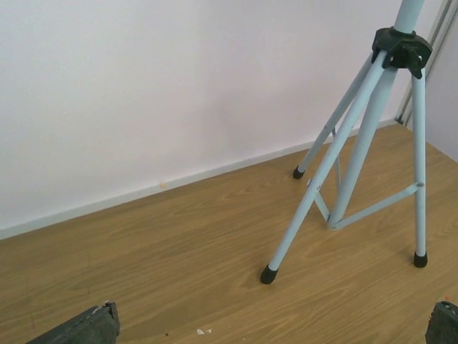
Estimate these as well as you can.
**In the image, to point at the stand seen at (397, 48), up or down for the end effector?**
Go up to aim at the stand seen at (397, 48).

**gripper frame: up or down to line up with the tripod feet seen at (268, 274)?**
To aim directly at the tripod feet seen at (268, 274), the end effector must shift, in its own frame, down.

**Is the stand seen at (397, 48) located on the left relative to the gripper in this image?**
no

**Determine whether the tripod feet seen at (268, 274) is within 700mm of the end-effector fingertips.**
yes

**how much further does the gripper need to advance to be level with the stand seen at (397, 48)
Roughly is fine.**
About 272mm.

